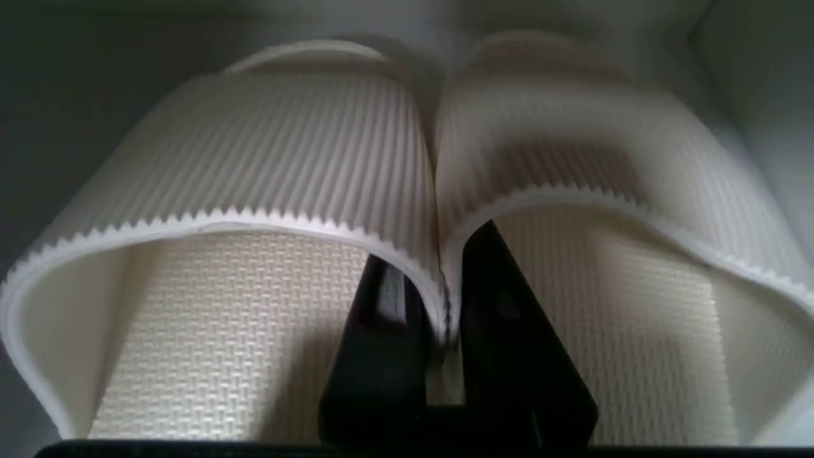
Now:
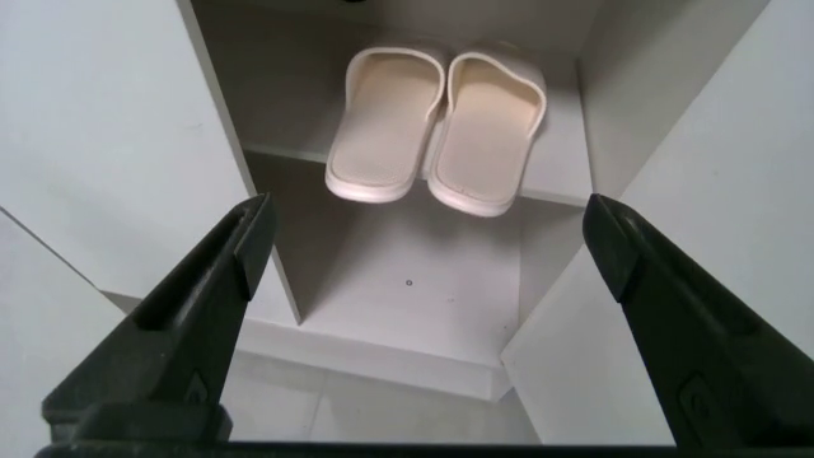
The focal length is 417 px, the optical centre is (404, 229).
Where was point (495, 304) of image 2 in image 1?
out of view
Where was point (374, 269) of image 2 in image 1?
out of view
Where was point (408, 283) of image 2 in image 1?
out of view
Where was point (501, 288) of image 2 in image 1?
out of view
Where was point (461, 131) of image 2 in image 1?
out of view
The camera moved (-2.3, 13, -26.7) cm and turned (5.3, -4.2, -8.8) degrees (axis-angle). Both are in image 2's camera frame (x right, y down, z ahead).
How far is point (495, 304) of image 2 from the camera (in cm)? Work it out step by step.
In image 1: out of view, so can't triangulate
Depth ≈ 46.8 cm
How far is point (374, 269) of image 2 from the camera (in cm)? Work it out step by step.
In image 1: out of view, so can't triangulate
Depth ≈ 49.1 cm
